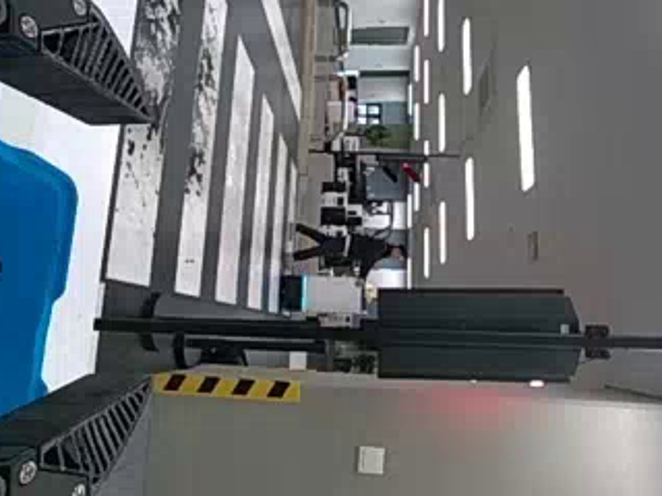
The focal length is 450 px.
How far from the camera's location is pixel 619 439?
85.24 inches

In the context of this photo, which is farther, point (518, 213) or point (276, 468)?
point (518, 213)

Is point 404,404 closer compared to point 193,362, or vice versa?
point 404,404

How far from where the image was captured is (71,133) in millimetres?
544

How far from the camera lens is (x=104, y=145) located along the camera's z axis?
618 millimetres

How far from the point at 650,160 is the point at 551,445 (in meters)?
1.689

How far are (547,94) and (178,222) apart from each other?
3486 millimetres

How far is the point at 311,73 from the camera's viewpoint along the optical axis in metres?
7.146

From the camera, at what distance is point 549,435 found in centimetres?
219.4

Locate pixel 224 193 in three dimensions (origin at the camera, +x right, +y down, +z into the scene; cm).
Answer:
(-83.9, -43.1, 349.9)

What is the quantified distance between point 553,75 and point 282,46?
3166 millimetres

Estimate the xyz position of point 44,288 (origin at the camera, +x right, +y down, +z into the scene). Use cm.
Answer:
(-27.4, 3.9, 41.7)

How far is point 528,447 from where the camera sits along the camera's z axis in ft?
7.178

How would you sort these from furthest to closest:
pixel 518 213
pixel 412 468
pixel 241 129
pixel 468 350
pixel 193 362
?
pixel 518 213
pixel 241 129
pixel 193 362
pixel 412 468
pixel 468 350

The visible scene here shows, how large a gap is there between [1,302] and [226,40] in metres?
3.480

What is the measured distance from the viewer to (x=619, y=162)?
9.598ft

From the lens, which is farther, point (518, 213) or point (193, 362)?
point (518, 213)

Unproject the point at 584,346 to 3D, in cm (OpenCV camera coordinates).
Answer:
(85.5, 33.2, 154.2)

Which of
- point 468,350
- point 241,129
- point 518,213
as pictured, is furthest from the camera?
point 518,213

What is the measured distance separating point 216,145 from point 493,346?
7.984 ft

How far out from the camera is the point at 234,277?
383.0cm

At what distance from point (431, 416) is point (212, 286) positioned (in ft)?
5.905

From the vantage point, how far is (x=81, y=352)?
56.7 centimetres
